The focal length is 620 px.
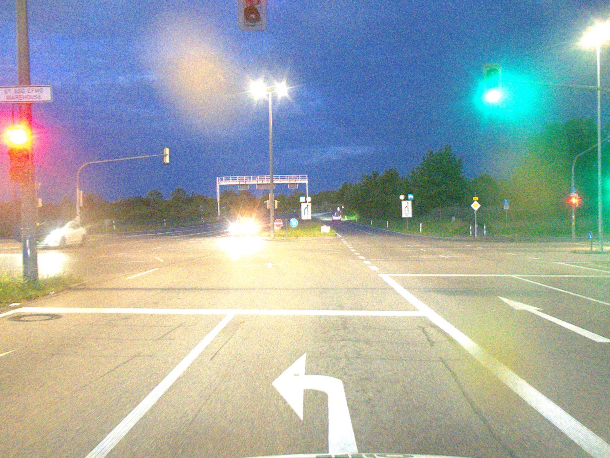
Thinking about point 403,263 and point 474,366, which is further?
point 403,263

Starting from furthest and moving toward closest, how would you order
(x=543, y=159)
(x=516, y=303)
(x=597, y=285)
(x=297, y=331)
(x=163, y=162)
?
(x=543, y=159) > (x=163, y=162) > (x=597, y=285) > (x=516, y=303) > (x=297, y=331)

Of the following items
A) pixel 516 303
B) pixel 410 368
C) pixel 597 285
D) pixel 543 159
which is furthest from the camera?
pixel 543 159

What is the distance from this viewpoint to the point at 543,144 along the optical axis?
2398 inches

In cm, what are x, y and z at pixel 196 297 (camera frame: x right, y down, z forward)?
(-221, 132, 1265)

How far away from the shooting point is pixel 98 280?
15.9 meters

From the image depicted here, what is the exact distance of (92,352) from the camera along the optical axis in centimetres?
739

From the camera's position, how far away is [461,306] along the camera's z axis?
11.3 m

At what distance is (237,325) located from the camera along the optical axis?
9.23 m

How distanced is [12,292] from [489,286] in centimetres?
1033

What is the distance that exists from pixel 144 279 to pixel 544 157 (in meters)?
53.2

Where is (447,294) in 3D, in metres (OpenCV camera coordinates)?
(3.06, 1.34, 13.06)

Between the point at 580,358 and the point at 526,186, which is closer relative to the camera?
the point at 580,358

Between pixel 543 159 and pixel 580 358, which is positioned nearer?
pixel 580 358

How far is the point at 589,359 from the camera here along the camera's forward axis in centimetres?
695

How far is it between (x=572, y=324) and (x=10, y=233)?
180 ft

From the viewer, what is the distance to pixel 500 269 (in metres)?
19.9

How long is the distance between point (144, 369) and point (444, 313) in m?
5.64

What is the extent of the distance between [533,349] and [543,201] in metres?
57.7

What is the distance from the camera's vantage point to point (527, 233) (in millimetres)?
51265

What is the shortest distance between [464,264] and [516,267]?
1.96m

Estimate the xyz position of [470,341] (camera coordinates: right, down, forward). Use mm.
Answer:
(2170, 1401, 7988)

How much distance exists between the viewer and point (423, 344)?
7.88 m
